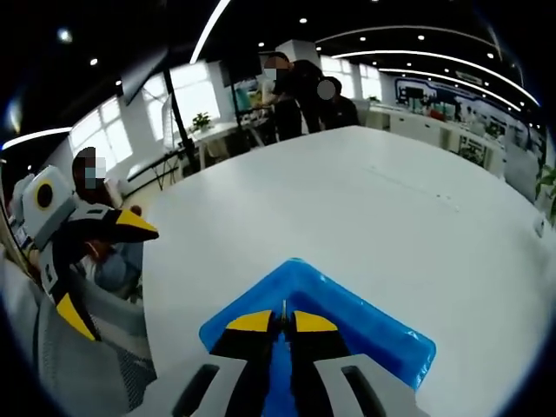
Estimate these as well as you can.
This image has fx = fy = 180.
[request] Determine whether point (129,187) is positioned farther from the camera than point (334,178). Return JSON.
[reply] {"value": true}
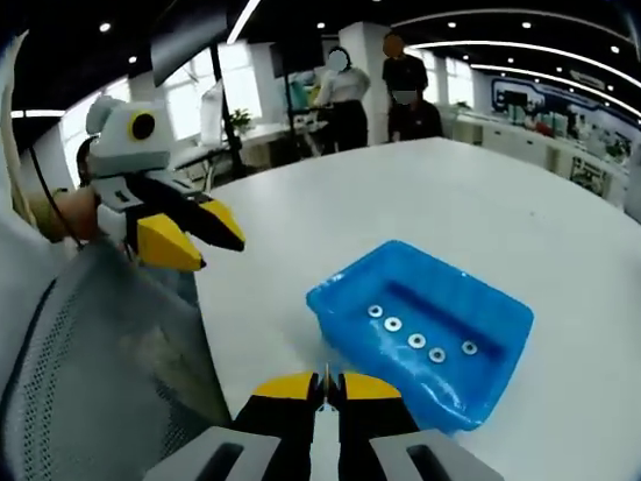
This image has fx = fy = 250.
[request] Determine whether point (512,290) is positioned farther from the camera than point (504,349). Return JSON.
[reply] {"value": true}
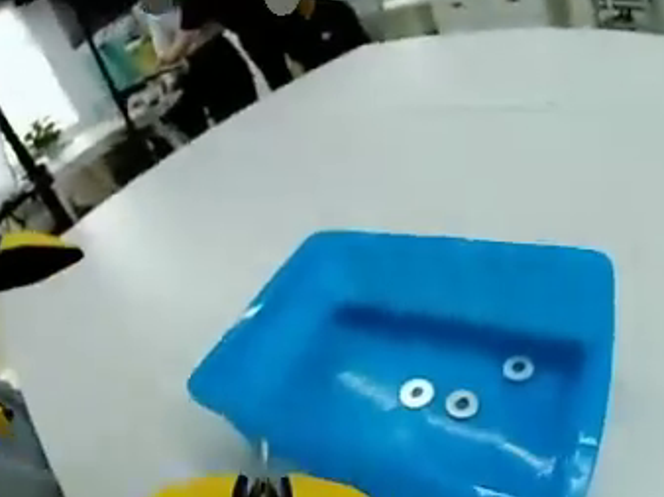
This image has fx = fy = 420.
[request] Determine whether point (10,6) is positioned farther from the camera than point (560,173). Return JSON.
[reply] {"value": true}
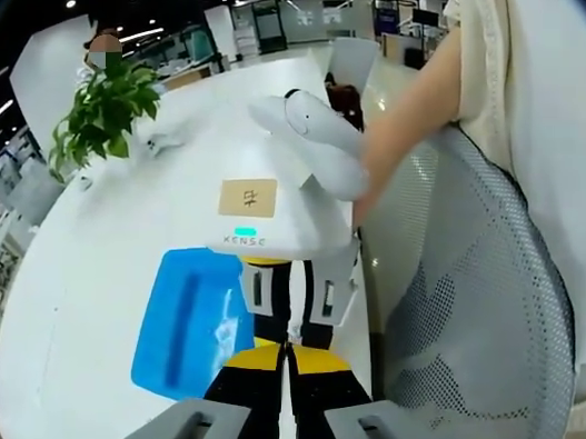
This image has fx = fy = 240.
[request] Determine whether point (411,235) is positioned farther from the camera than point (179,377). Return JSON.
[reply] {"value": true}
